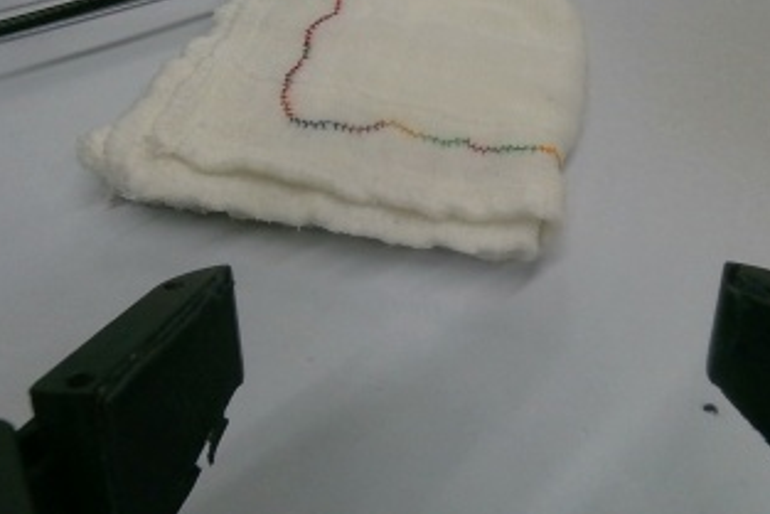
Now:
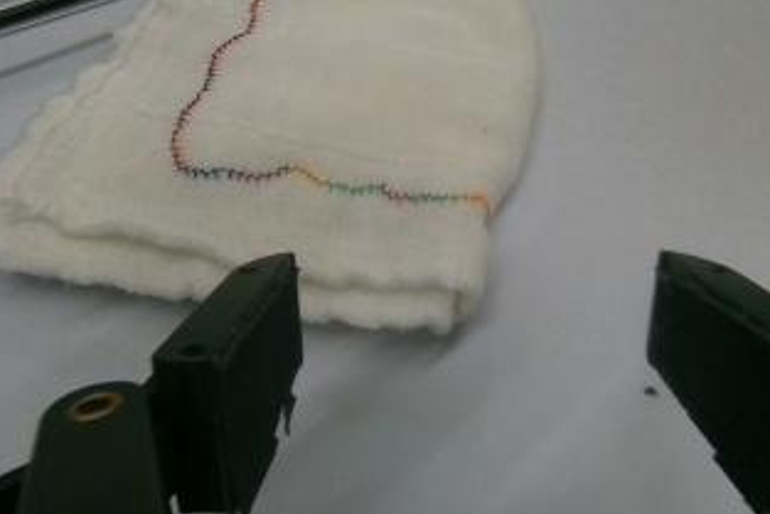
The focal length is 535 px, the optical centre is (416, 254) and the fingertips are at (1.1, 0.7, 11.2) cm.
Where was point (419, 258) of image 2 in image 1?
[507, 194]
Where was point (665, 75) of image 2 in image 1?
[689, 67]
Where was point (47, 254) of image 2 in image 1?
[184, 185]
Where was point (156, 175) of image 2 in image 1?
[271, 125]
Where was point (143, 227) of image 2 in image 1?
[268, 163]
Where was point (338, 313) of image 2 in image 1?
[441, 239]
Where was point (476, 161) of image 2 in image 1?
[545, 122]
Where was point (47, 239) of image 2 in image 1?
[181, 174]
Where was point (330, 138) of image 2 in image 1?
[418, 101]
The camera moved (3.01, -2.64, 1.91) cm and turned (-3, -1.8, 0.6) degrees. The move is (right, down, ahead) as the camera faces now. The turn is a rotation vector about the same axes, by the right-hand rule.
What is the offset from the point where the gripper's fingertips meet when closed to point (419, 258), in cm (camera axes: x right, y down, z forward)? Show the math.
Same point in image 1: (507, 194)
Lens distortion: small
Without the rotation = (507, 194) rotated by (3, 1.8, -0.6) degrees = (524, 164)
Disparity in x = 524 - 419 = 105 px
Pixels from centre = 524 - 416 = 108 px
Depth = (focal length * move right - pixels from centre * move ahead) / disparity = (535 * 3.01 - 108 * 1.91) / 105 = (1610.35 - 206.28) / 105 = 1404.07 / 105 = 13.4 cm
Right of the camera = (x - centre x) * depth / focal length = (419 - 416) * 13.4 / 535 = 0.1 cm
Down from the camera = (y - centre y) * depth / focal length = (258 - 254) * 13.4 / 535 = 0.1 cm
From the fingertips = (right, down, depth) - fingertips = (0.1, 0.1, 13.4) - (1.1, 0.7, 11.2) = (-1.0, -0.6, 2.2) cm
Would closing now pinch that exact spot? no
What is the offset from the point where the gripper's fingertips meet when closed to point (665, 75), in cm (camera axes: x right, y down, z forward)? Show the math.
Same point in image 1: (689, 67)
Lens distortion: small
Without the rotation = (689, 67) rotated by (3, 1.8, -0.6) degrees = (714, 28)
Disparity in x = 714 - 665 = 49 px
Pixels from centre = 714 - 416 = 298 px
Depth = (focal length * move right - pixels from centre * move ahead) / disparity = (535 * 3.01 - 298 * 1.91) / 49 = (1610.35 - 569.18) / 49 = 1041.17 / 49 = 21.2 cm
Right of the camera: about 10.0 cm
Down from the camera: about -7.2 cm
From the fingertips = (right, down, depth) - fingertips = (10.0, -7.2, 21.2) - (1.1, 0.7, 11.2) = (8.9, -7.9, 10.0) cm
Would closing now pinch that exact spot? no
